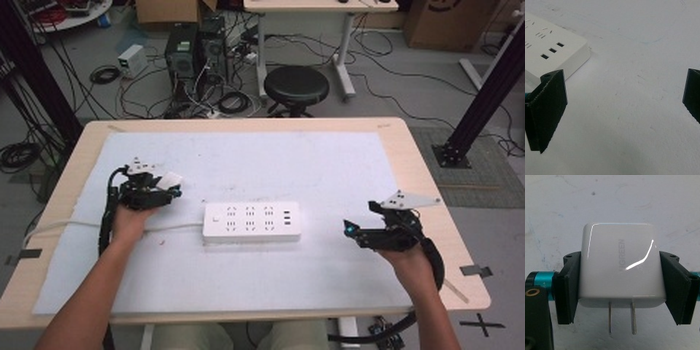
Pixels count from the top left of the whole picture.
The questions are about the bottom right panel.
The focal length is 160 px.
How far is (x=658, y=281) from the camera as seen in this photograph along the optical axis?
3.69 inches

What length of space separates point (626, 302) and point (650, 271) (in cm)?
2.4

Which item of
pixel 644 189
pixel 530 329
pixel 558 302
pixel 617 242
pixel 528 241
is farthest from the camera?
pixel 644 189

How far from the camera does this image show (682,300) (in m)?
0.08

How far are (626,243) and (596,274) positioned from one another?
2.9 centimetres

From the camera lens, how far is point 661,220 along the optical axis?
190mm

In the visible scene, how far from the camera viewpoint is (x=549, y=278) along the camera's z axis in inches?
3.15

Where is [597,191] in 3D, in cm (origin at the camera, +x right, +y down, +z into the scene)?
(-2.1, -9.8, 21.6)

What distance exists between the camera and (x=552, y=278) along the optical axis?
0.08 meters

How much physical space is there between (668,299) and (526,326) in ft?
0.24

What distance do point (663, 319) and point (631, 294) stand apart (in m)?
0.05

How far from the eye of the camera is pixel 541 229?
0.17 m

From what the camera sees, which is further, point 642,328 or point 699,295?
point 642,328

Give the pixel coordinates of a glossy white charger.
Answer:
(620,268)

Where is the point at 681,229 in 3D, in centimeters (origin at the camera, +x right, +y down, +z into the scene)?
(7.9, -3.7, 18.4)

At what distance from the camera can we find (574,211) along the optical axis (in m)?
0.19

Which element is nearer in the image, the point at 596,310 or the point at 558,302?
the point at 558,302

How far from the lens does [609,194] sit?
213mm
